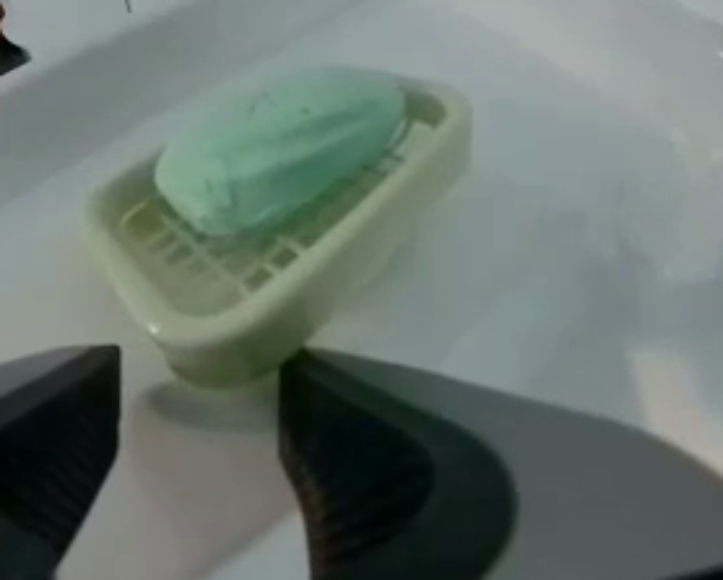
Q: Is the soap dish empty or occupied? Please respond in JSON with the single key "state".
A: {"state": "occupied"}
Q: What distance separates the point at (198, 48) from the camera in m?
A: 0.164 meters
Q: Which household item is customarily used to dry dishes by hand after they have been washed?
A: A tea towel
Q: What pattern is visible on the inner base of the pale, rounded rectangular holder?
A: The inner base has a grid-like pattern of slats and openings.
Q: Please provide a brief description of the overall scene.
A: A green bar of soap rests in a pale soap dish on a smooth, light-coloured surface. The dark tips of a gripper are visible in the foreground, close to the dish.
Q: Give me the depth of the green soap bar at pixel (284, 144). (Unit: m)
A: 0.120 meters
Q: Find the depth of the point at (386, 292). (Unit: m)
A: 0.154 meters
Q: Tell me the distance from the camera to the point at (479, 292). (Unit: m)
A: 0.166 meters
